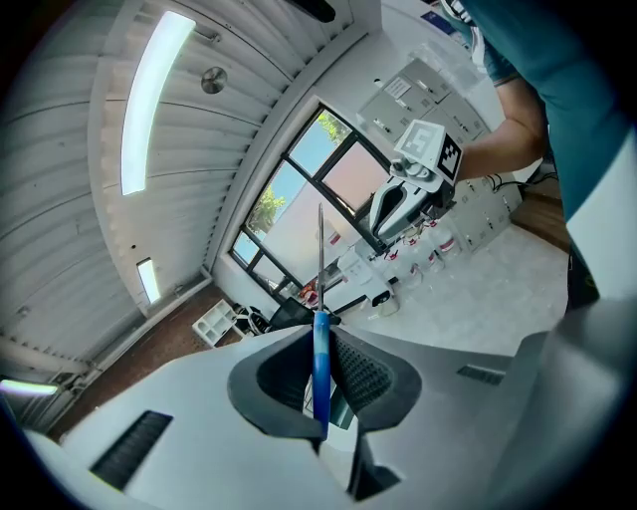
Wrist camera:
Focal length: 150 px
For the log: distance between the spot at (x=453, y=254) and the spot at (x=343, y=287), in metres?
1.8
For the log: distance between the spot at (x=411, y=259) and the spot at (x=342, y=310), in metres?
1.7
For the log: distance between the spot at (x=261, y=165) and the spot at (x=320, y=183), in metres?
1.0
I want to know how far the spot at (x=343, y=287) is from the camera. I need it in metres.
2.7
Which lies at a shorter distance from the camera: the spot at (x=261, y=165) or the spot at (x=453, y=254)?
spot at (x=453, y=254)
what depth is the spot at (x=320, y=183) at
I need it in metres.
2.4
